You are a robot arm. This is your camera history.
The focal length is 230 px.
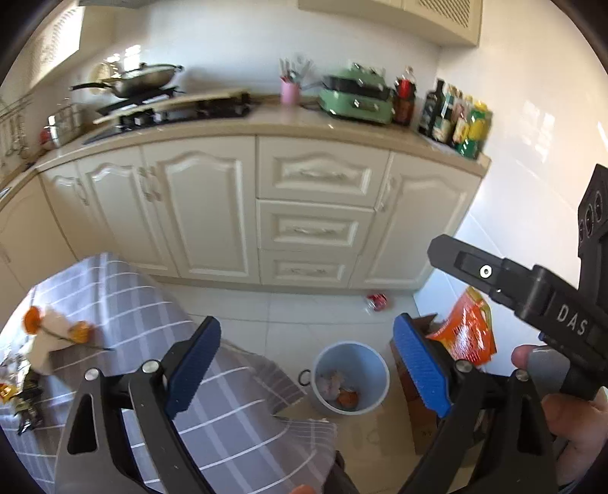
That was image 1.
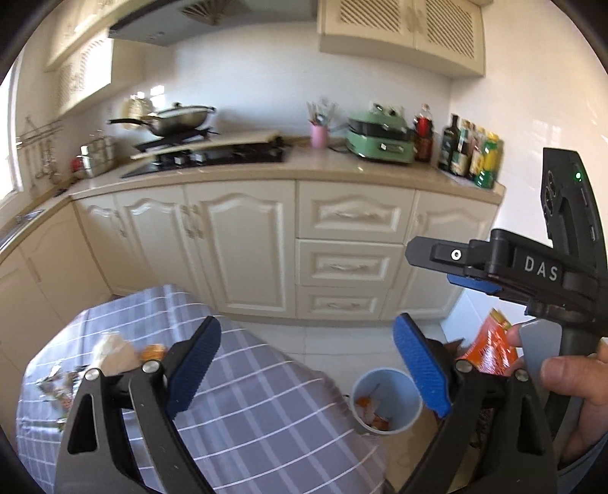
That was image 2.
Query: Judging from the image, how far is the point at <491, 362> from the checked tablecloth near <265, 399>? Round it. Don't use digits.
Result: eighty-six centimetres
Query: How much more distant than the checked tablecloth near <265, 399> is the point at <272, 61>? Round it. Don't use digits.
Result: sixty-eight centimetres
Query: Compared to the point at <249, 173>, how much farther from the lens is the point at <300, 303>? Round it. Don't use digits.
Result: thirty-four centimetres
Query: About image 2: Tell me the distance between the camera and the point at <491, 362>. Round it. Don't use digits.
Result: fifty-nine centimetres
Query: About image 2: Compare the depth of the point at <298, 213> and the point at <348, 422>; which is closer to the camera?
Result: the point at <348, 422>
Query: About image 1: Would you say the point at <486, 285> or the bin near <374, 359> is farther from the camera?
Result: the bin near <374, 359>
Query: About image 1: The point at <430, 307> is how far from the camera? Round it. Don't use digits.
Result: one hundred three centimetres
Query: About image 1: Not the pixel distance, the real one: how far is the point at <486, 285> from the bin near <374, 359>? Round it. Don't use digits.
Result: seventy-one centimetres
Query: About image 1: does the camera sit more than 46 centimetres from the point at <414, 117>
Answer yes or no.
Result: yes
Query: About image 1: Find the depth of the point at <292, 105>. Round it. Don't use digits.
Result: eighty-seven centimetres
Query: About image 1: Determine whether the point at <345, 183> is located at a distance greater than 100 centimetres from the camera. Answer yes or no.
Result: no
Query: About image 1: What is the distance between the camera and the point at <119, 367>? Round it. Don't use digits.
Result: seventeen centimetres
